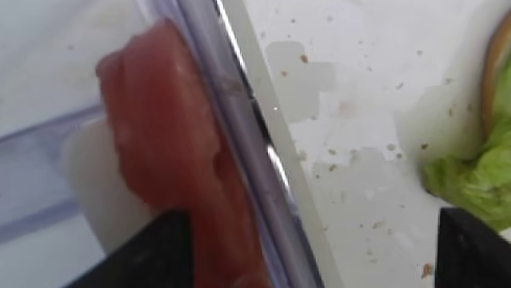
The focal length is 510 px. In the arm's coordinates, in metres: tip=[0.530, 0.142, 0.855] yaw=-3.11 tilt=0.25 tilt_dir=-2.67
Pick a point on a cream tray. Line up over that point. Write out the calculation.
Cream tray: at (337, 147)
Going straight down, the gripper lands at: (268, 152)
Gap right in the picture ≈ 0.027 m
Gap up in the picture ≈ -0.001 m
Picture right, in the arm's axes = (cos(yaw), sin(yaw)) = (cos(-3.11), sin(-3.11)) = (-1.000, -0.032)
Picture up, in the arm's axes = (-sin(yaw), cos(yaw)) = (0.032, -1.000)
Move = gap right × picture right + gap up × picture up = 0.027 × (-1.000, -0.032) + (-0.001) × (0.032, -1.000) = (-0.027, 0.000) m
Goal = tip + move = (0.530, 0.142) + (-0.027, 0.000) = (0.503, 0.142) m
Distance to move = √((-0.027)² + 0.000²) = 0.027 m
Already lined up (within 0.02 m)? 0.027 ≥ 0.02, so no
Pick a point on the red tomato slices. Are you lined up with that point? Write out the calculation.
Red tomato slices: at (170, 164)
Going straight down, the gripper lands at: (268, 152)
Gap right in the picture ≈ -0.031 m
Gap up in the picture ≈ 0.018 m, ignoring height (the point only appears below the landing spot because of the viewpoint)
Picture right, in the arm's axes = (cos(yaw), sin(yaw)) = (cos(-3.11), sin(-3.11)) = (-1.000, -0.032)
Picture up, in the arm's axes = (-sin(yaw), cos(yaw)) = (0.032, -1.000)
Move = gap right × picture right + gap up × picture up = -0.031 × (-1.000, -0.032) + 0.018 × (0.032, -1.000) = (0.032, -0.017) m
Goal = tip + move = (0.530, 0.142) + (0.032, -0.017) = (0.562, 0.125) m
Distance to move = √(0.032² + (-0.017)²) = 0.036 m
Lined up (within 0.02 m)? 0.036 ≥ 0.02, so no
